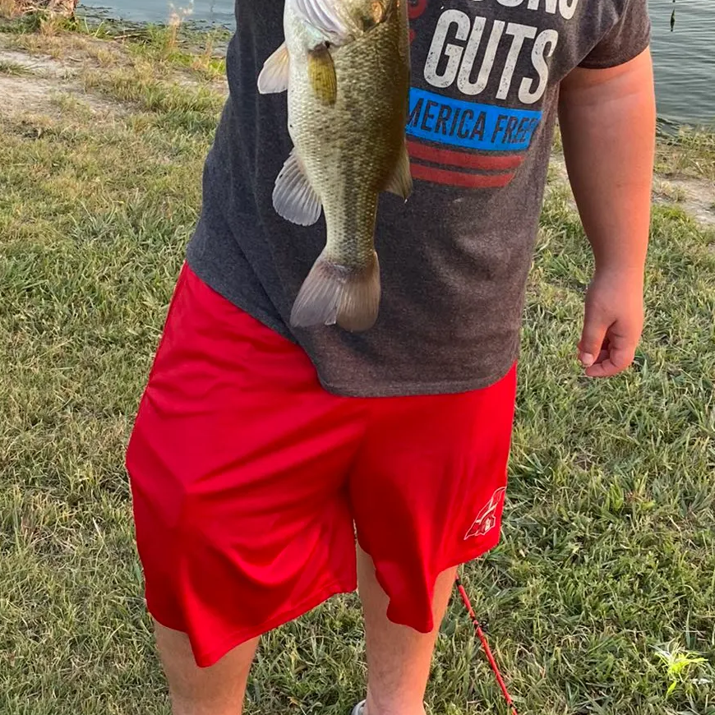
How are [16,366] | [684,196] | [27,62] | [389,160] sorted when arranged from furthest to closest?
[27,62] → [684,196] → [16,366] → [389,160]

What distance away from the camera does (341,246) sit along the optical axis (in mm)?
1496

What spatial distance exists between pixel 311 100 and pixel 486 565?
75.8 inches

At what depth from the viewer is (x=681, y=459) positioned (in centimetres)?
338

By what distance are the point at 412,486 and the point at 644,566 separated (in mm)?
1293

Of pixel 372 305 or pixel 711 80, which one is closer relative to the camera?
pixel 372 305

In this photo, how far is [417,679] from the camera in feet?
7.70

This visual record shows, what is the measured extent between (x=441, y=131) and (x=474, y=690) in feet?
4.91

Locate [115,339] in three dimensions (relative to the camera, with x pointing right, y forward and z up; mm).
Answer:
(-862, 3721, 62)

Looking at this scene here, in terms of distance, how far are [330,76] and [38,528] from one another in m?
1.98

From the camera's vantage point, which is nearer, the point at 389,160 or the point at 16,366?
the point at 389,160

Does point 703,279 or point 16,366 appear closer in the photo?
point 16,366

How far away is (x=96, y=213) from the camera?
4590 millimetres

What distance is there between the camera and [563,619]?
9.19ft

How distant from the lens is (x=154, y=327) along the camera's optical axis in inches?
149

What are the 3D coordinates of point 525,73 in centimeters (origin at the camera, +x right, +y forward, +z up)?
(27, 171, 45)

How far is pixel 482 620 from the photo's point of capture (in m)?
2.79

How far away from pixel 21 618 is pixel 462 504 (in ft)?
4.14

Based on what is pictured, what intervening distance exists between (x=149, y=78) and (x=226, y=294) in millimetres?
5227

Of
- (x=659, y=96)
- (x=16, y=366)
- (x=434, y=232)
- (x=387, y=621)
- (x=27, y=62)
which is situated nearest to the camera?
(x=434, y=232)

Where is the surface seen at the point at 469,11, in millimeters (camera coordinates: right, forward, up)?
(170, 1632, 527)

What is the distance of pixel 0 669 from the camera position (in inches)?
97.2

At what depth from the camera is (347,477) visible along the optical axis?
1.93 metres
